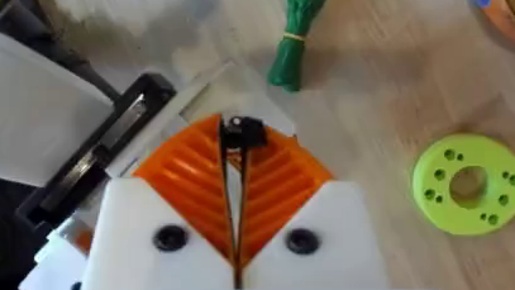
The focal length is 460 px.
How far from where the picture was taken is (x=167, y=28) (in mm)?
429

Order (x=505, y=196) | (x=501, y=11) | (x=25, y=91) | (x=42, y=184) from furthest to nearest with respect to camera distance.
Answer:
(x=505, y=196)
(x=501, y=11)
(x=42, y=184)
(x=25, y=91)

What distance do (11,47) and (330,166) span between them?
32.4cm

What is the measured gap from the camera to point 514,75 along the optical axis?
0.43 metres

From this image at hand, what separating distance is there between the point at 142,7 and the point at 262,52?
12.2cm

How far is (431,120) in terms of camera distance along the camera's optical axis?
0.44 meters

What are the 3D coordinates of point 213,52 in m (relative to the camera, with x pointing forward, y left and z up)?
(0.431, 0.042, 0.087)

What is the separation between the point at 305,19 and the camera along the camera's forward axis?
15.81 inches

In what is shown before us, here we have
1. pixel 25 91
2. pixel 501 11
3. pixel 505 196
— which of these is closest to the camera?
pixel 25 91

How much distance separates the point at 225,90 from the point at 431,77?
9.69 inches

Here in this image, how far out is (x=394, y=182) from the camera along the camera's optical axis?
1.460 ft

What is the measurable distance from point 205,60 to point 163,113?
7.85 inches

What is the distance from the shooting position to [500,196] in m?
0.42

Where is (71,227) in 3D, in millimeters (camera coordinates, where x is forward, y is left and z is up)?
(266, 109, -48)

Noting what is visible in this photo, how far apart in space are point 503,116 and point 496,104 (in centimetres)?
1.2

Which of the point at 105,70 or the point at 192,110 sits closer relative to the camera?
the point at 192,110

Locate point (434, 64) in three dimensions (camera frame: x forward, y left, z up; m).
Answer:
(0.429, -0.160, 0.074)

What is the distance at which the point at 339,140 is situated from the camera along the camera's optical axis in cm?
44.0

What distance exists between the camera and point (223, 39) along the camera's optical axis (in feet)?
1.41

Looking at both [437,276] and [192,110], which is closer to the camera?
[192,110]

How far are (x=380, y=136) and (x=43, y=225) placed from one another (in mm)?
305

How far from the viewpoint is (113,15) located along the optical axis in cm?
42.8
